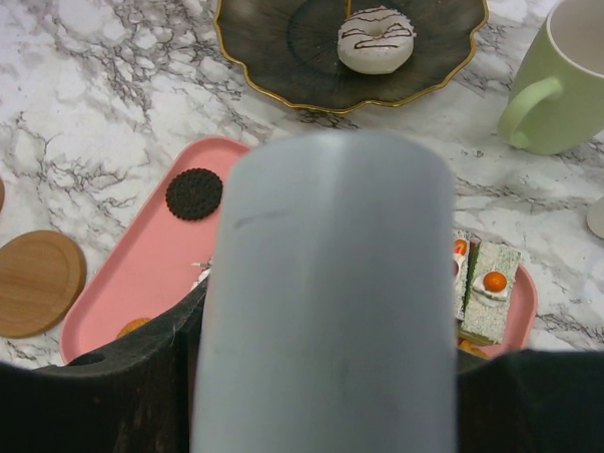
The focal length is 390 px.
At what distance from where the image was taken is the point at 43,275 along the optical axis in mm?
320

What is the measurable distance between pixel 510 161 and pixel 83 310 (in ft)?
1.211

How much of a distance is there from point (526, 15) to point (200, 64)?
33.2cm

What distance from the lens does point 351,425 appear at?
2.76 inches

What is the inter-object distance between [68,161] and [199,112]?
0.131 meters

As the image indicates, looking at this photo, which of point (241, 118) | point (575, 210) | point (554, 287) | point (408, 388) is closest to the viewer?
point (408, 388)

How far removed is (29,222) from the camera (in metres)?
0.347

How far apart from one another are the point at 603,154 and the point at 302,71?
27.3 cm

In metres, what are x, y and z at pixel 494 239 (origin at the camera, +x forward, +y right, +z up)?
(0.306, 0.151, -0.010)

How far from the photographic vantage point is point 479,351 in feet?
0.886

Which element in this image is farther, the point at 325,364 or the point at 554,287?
the point at 554,287

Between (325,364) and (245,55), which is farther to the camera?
(245,55)

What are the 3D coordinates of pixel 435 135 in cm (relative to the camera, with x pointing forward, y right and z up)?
(34.6, 11.8, 8.0)

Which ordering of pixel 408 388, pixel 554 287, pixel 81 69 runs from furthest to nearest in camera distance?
pixel 81 69
pixel 554 287
pixel 408 388

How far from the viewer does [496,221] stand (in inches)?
12.25

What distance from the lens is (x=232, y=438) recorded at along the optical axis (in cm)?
7.8

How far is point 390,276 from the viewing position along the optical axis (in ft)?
0.262

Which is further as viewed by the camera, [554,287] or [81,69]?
[81,69]

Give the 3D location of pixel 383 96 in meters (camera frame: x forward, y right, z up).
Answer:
(0.335, 0.069, 0.111)

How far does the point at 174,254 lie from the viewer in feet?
1.050

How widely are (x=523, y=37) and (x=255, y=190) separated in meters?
0.407

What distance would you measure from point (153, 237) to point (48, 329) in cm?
10.7

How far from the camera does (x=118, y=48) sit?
16.53 inches
